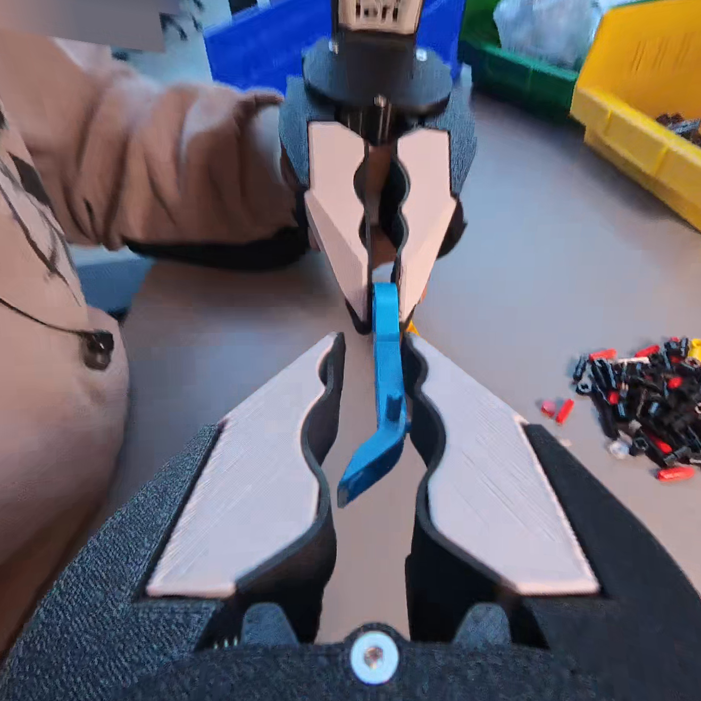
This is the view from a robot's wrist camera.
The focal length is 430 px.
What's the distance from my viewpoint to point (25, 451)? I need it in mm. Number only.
194
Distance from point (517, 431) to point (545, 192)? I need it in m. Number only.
0.364
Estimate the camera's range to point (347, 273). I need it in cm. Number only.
17.4
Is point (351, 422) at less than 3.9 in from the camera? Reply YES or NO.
NO
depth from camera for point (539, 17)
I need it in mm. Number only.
429
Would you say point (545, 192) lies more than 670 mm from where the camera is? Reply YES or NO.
NO
